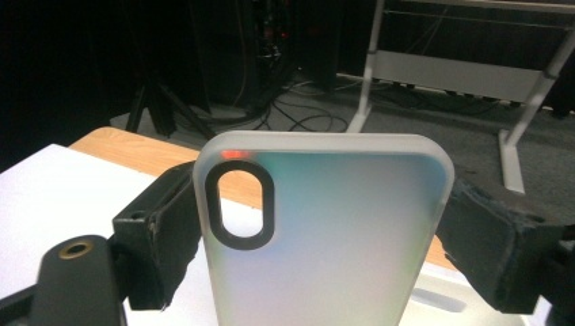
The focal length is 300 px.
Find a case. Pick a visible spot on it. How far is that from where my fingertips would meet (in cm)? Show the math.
Where the fingertips would meet: pixel (310, 184), depth ~ 11.2 cm
Case: pixel (322, 270), depth ~ 8.8 cm
Ahead = object depth - fingertip depth = 8.8 - 11.2 = -2.4 cm
Right of the fingertips ~ 0.2 cm
Down from the fingertips ~ 2.4 cm
Distance = sqrt(ahead**2 + right**2 + down**2) = sqrt((-2.4)**2 + 0.2**2 + 2.4**2) = 3.4 cm
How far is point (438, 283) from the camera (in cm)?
31.3
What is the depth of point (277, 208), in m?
0.077
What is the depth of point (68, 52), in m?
1.123
